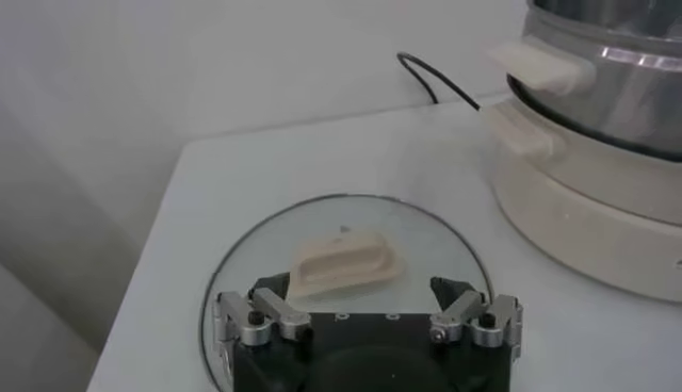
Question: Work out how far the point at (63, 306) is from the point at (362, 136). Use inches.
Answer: I'd say 30.5 in.

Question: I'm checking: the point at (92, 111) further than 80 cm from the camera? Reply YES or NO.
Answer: NO.

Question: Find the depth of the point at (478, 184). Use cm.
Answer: Roughly 46.0 cm from the viewpoint.

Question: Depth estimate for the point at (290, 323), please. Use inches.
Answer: I'd say 5.8 in.

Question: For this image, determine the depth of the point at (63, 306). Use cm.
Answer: I'd say 78.1 cm.

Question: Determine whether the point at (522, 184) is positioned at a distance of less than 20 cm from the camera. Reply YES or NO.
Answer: NO.

